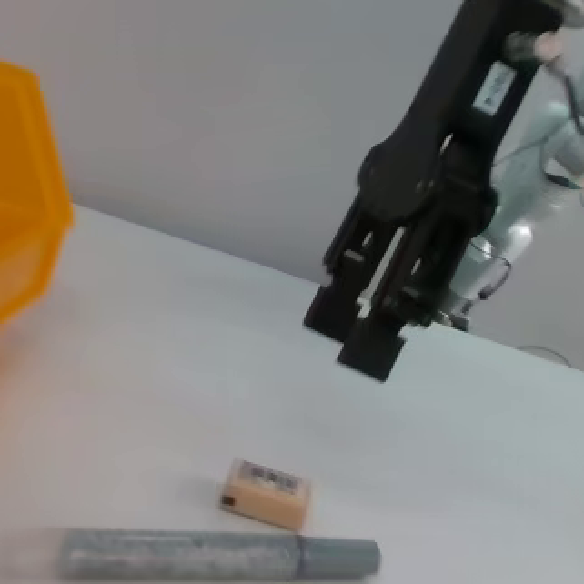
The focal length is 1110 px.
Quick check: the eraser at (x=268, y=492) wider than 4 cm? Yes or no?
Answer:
No
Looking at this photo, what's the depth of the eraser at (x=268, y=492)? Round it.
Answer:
Approx. 41 cm
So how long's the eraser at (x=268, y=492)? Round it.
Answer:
Approx. 3 cm
